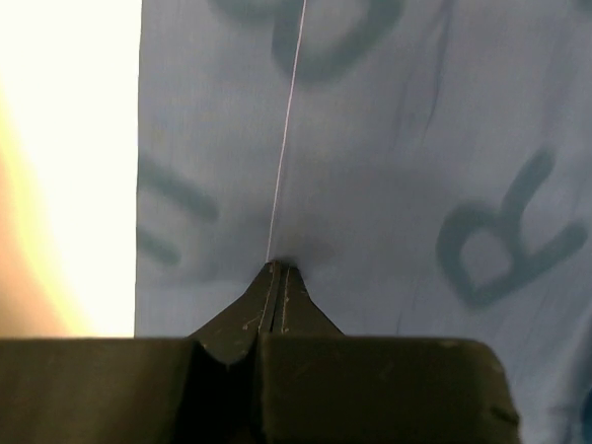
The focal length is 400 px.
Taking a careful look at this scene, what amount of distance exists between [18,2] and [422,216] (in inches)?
5.72

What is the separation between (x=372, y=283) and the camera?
151 millimetres

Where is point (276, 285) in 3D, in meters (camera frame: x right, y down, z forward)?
(-0.006, 0.019, 0.120)

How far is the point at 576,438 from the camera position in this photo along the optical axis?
17.7 cm

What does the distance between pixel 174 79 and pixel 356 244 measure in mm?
82

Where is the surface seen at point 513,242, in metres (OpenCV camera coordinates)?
(0.081, 0.008, 0.147)

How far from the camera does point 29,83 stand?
0.127 metres

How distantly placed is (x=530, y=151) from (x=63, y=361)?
14.7 cm

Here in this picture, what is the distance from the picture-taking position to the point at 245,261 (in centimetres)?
14.7

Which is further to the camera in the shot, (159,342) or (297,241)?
(297,241)

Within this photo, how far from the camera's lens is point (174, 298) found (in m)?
0.151

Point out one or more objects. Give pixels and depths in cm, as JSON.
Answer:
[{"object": "fabric", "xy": [398, 166], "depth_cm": 13.6}, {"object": "bright pillow", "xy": [55, 136], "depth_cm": 13.2}]

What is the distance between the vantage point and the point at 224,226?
0.466 ft

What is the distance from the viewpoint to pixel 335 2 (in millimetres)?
118

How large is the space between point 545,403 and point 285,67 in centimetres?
17.7

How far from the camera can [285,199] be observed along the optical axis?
0.139m
